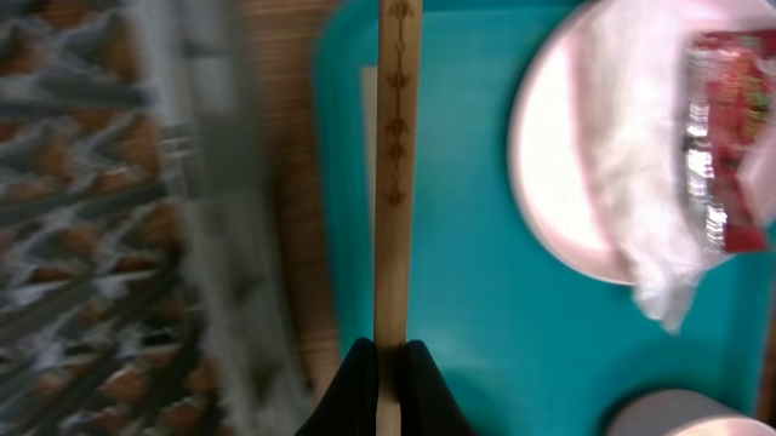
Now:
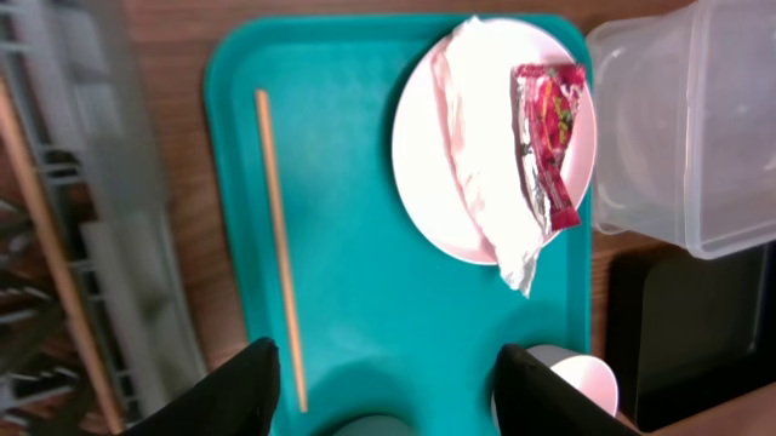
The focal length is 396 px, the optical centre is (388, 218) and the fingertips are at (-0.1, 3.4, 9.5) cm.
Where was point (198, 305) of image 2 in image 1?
[295, 287]
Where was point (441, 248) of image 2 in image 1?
[563, 259]
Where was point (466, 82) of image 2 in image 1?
[618, 57]
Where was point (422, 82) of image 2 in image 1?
[555, 58]
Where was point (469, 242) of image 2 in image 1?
[599, 255]
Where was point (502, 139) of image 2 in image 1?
[660, 129]
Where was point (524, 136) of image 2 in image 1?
[693, 126]
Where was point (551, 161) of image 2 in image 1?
[730, 162]
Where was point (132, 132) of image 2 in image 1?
[240, 108]
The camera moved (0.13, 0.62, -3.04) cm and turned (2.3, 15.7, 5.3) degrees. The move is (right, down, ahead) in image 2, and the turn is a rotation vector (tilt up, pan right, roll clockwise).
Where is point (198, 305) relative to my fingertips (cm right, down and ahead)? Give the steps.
Match in image 1: (295, 287)
Lens distortion: small, but there's too little parallax to triangulate reliably
Estimated depth ~ 27.3 cm
Right of the camera ~ -13.3 cm
Down from the camera ~ 6.1 cm
From the fingertips = (right, down, depth) - fingertips = (-13.3, 6.1, 27.3) - (-0.1, 3.4, 9.5) = (-13.2, 2.7, 17.8) cm
Would the fingertips close on that exact spot? no
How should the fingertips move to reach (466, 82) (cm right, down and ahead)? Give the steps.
Match in image 1: (618, 57)
Lens distortion: small
With the camera's turn undone = (618, 57) rotated by (-2.3, -15.7, -5.3) degrees = (475, 77)
Shift in x = 475 - 466 = 9 px, too small to triangulate
Estimated depth ~ 27.7 cm
Right of the camera = (x - centre x) * depth / focal length = (466 - 388) * 27.7 / 396 = 5.5 cm
Down from the camera = (y - centre y) * depth / focal length = (82 - 218) * 27.7 / 396 = -9.5 cm
From the fingertips = (right, down, depth) - fingertips = (5.5, -9.5, 27.7) - (-0.1, 3.4, 9.5) = (5.6, -12.9, 18.2) cm
Would the fingertips close on that exact spot? no
